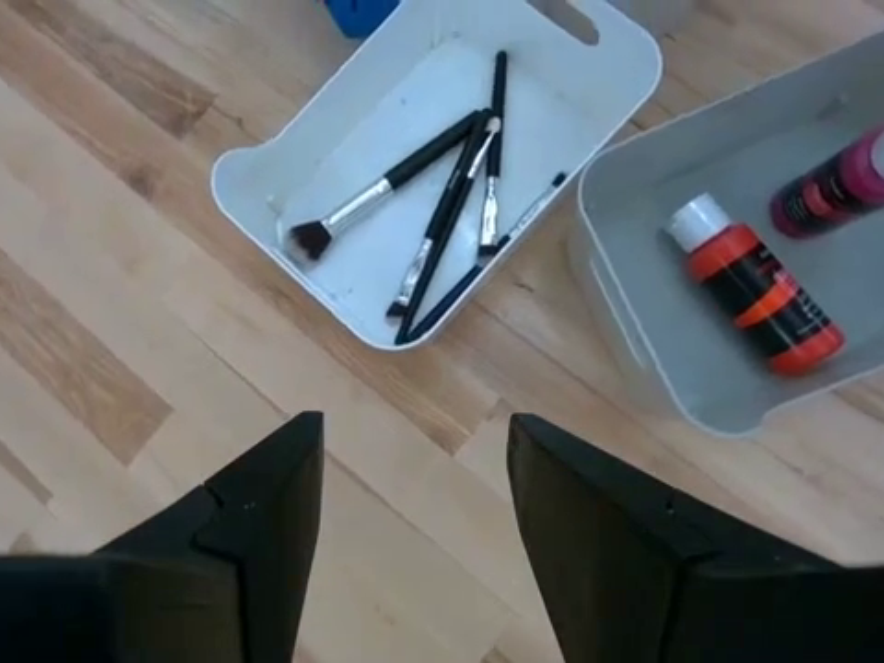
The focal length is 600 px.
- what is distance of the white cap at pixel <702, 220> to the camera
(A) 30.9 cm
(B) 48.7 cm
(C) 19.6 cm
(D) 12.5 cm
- (A)
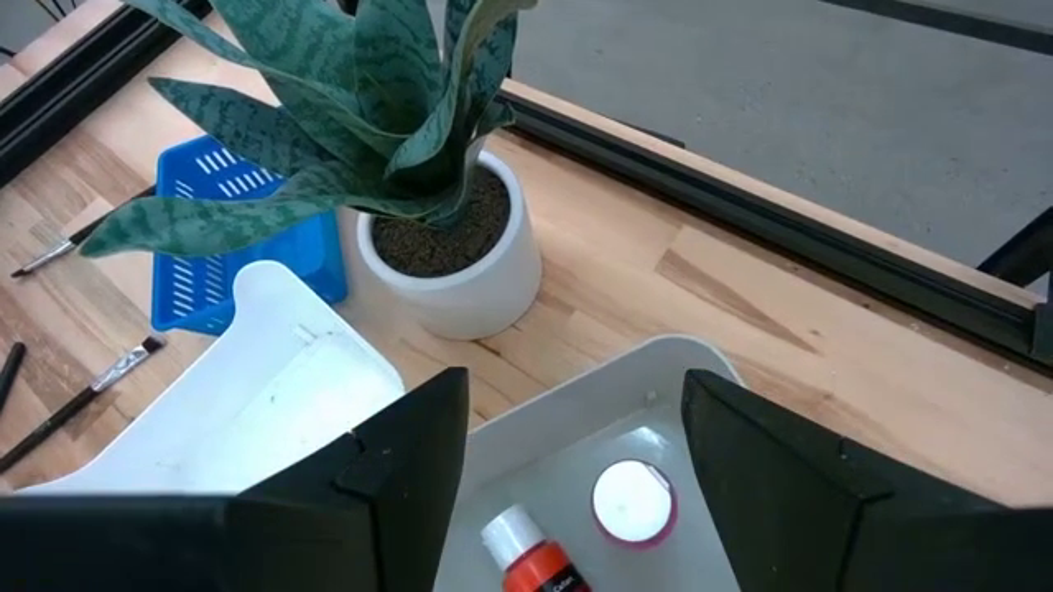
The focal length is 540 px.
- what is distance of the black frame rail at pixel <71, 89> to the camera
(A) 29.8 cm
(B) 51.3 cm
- (B)
